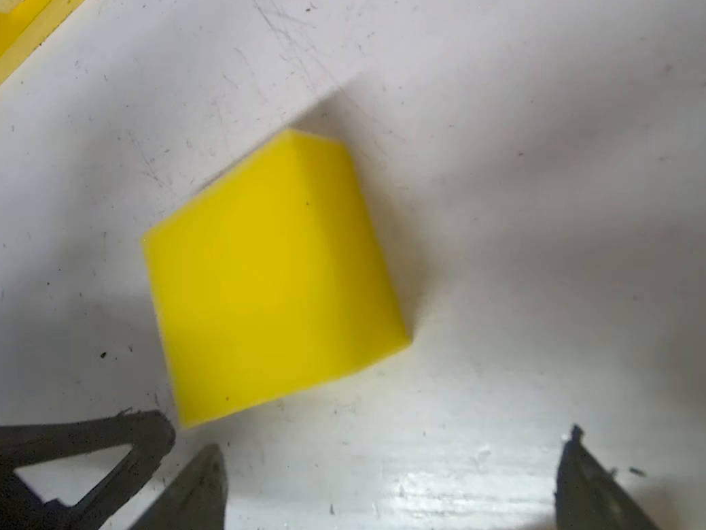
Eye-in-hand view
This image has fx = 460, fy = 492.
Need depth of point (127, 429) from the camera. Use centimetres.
20.0
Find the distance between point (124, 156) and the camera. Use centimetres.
24.5
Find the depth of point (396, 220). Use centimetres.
15.2
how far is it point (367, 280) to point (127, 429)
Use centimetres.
12.2
